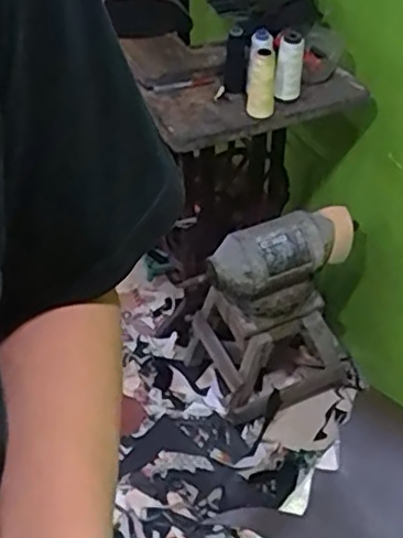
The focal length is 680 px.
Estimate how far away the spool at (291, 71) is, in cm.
118.7
